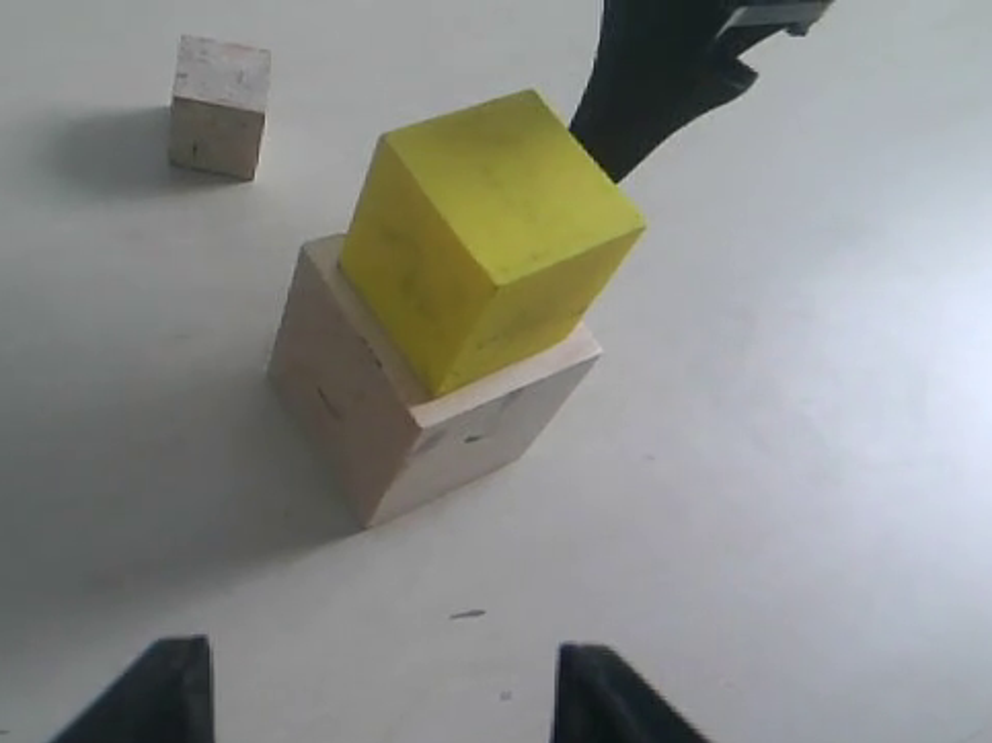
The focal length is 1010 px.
### If the smallest pale cube at pixel 220,81 and the yellow cube at pixel 491,230 were slid sideways until both sat on one line of sight from the camera, which would be hidden behind the other, the smallest pale cube at pixel 220,81 or the yellow cube at pixel 491,230?
the smallest pale cube

### Under the convention that brightness falls off with distance from the lens in a depth image, which object shows up more brightly, the smallest pale cube at pixel 220,81 or the yellow cube at pixel 491,230?
the yellow cube

### If a line-scan sensor read this frame column by column starting from the left edge, which would it capture first, the yellow cube at pixel 491,230 or the smallest pale cube at pixel 220,81?
the smallest pale cube

### Which image half, right or left, should the arm drop a lid in so it shares a side with the smallest pale cube at pixel 220,81?
left

